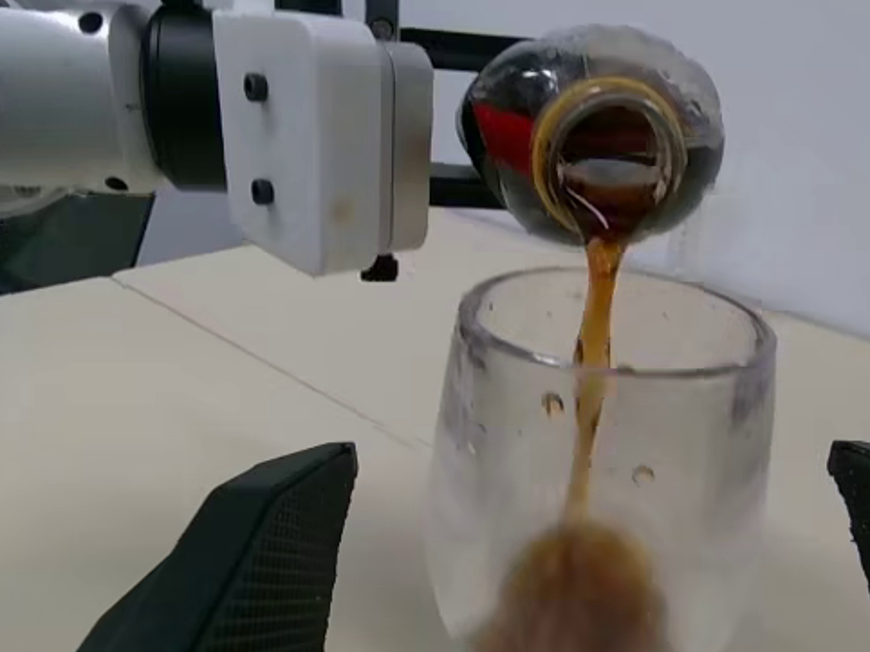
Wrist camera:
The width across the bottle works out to 4.1 cm.
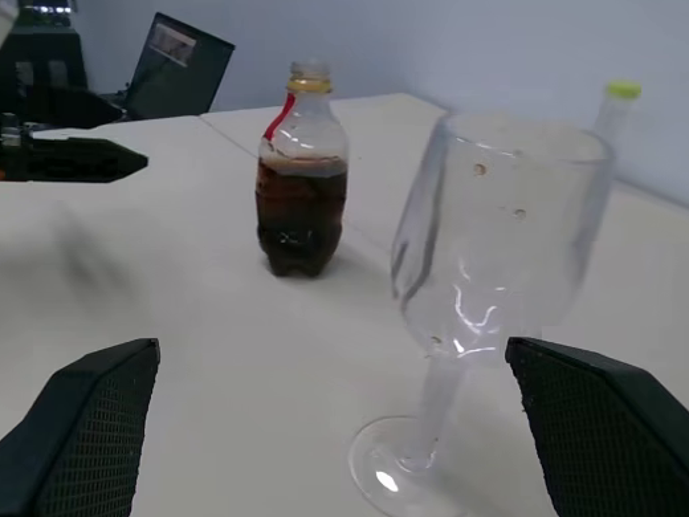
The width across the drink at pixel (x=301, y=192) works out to 6.1 cm.
